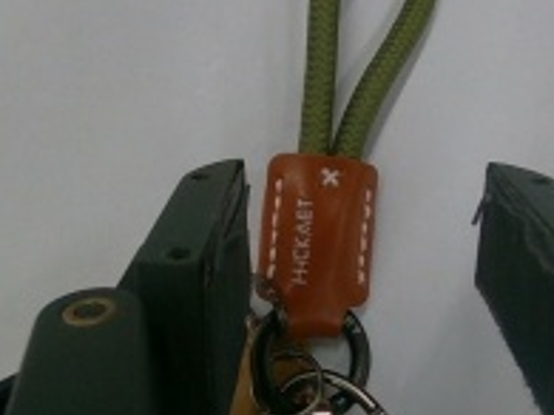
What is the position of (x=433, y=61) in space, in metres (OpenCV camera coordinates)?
(0.039, -0.036, 0.151)

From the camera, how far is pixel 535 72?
0.15 meters

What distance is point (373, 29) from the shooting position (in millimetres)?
152

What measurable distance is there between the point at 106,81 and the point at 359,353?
0.291 feet

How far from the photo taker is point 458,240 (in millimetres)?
146

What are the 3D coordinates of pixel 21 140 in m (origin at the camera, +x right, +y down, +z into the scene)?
(-0.061, -0.016, 0.153)

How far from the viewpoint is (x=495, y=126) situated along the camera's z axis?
0.15m

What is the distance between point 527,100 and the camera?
0.15 meters

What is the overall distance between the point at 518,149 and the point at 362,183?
43 millimetres

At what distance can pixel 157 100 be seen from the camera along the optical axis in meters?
0.15

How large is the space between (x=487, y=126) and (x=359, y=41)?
38 millimetres

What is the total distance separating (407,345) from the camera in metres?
0.14

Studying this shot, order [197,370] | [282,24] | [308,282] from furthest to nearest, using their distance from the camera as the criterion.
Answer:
1. [282,24]
2. [308,282]
3. [197,370]

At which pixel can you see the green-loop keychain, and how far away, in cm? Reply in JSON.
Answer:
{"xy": [328, 223], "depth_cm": 13.5}

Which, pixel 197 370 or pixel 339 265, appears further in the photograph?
pixel 339 265

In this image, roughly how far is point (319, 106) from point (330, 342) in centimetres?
5.5

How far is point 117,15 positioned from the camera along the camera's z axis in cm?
15.5

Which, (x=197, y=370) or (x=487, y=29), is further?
(x=487, y=29)
